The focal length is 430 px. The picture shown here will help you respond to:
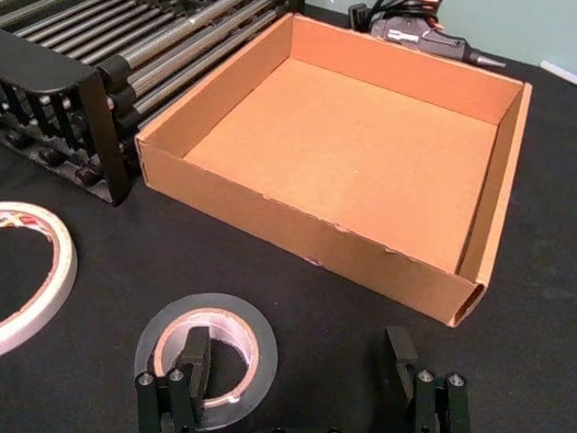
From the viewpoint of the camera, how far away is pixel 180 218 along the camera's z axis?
0.26m

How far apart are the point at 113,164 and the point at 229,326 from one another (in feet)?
0.38

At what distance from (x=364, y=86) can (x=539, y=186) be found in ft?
0.52

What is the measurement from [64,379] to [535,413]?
0.21 meters

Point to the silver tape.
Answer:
(216,325)

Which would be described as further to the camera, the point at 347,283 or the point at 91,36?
the point at 91,36

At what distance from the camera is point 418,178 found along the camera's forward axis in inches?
11.67

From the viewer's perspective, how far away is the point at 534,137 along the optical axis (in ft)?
1.11

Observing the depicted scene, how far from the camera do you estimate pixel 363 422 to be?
0.623 feet

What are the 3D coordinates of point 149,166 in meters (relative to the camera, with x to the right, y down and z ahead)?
(-0.083, -0.030, 0.257)

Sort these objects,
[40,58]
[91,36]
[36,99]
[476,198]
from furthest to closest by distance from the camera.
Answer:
[91,36], [476,198], [36,99], [40,58]

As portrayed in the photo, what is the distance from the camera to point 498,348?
0.22 m

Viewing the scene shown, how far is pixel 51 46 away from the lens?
36.2cm

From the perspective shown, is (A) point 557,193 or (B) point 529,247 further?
(A) point 557,193

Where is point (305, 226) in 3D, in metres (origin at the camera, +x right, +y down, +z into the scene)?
(0.009, 0.005, 0.226)

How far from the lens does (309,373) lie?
0.20 metres

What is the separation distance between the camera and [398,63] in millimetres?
348

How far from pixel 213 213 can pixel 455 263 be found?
0.475 ft
